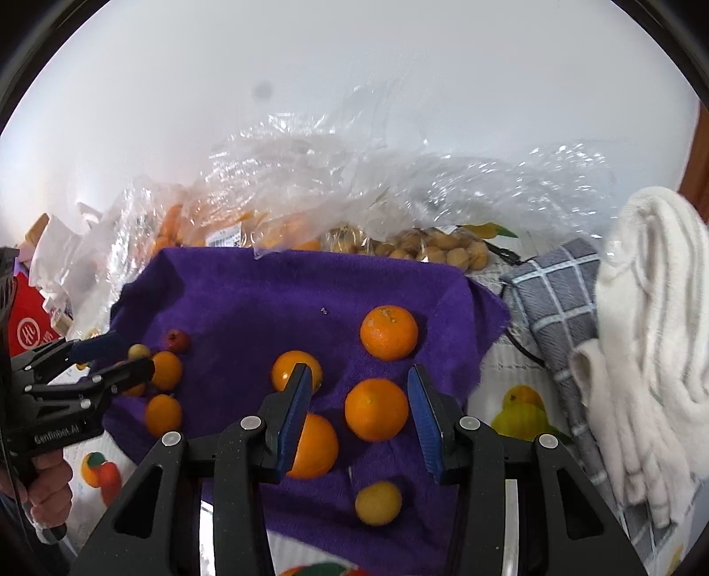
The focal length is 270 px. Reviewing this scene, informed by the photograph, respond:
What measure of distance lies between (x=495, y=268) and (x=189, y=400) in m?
0.30

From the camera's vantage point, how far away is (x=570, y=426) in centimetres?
13.5

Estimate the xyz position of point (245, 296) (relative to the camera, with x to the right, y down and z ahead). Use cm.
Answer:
(-10.9, -0.4, 24.7)

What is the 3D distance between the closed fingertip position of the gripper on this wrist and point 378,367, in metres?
0.07

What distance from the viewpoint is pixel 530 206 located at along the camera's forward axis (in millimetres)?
164

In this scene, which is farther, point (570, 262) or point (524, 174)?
point (570, 262)

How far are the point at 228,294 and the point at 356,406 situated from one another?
0.17 metres

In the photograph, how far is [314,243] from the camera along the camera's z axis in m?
0.24

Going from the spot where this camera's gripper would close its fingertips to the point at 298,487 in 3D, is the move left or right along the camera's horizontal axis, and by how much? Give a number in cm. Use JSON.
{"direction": "left", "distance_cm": 4.0}

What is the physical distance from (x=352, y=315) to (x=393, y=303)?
0.04m

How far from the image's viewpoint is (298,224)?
0.793 ft

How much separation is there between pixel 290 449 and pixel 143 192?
375mm

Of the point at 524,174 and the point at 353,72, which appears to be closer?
the point at 524,174

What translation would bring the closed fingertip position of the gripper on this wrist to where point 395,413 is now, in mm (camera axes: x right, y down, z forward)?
(20, 28, 18)

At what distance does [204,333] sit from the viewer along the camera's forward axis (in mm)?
224

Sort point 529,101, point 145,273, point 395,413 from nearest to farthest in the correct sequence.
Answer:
point 395,413
point 529,101
point 145,273

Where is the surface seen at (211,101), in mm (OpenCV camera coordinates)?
(-175, -236, 225)

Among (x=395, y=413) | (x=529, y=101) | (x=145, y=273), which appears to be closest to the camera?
(x=395, y=413)

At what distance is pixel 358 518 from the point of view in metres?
0.13

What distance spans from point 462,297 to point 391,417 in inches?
3.98

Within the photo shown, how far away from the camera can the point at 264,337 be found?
8.59 inches

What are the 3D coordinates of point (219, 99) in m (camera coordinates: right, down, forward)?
(-0.163, -0.235, 0.224)

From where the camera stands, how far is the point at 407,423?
0.16m

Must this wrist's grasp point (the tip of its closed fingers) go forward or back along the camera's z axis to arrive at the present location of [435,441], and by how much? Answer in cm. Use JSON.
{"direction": "back", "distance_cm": 5.7}

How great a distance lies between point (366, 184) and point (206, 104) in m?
0.23

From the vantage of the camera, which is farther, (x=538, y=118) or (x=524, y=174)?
(x=538, y=118)

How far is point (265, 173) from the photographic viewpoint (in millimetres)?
250
